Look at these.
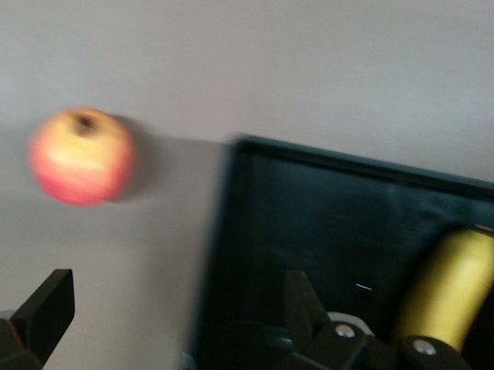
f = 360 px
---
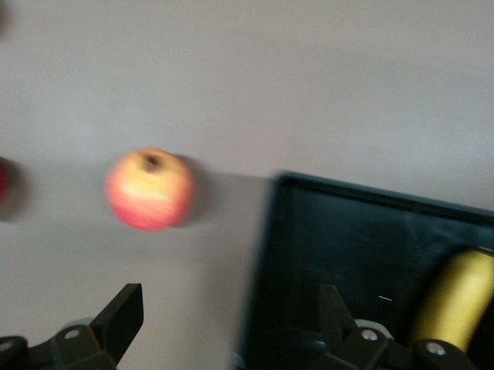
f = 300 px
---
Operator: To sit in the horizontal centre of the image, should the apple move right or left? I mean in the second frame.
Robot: right
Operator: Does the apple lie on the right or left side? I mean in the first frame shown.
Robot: left
